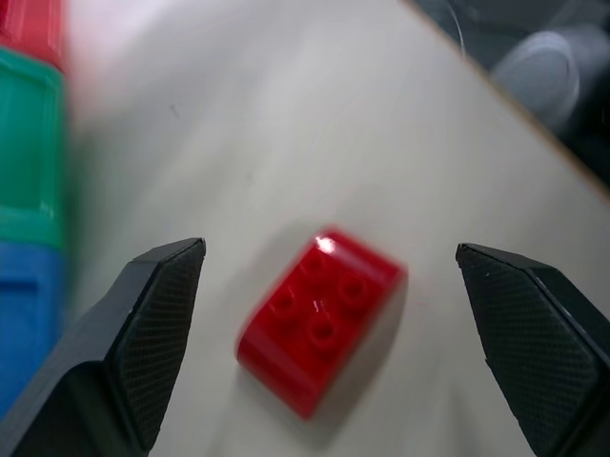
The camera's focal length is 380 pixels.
Q: To tow the blue block @ (x=30, y=267) over to the red block @ (x=299, y=338), which way should the robot drag it, left or right?
A: right
Q: If this photo were printed on thin paper and viewed from the back against a light, which side would the blue block @ (x=30, y=267) be on, right or left?
A: right
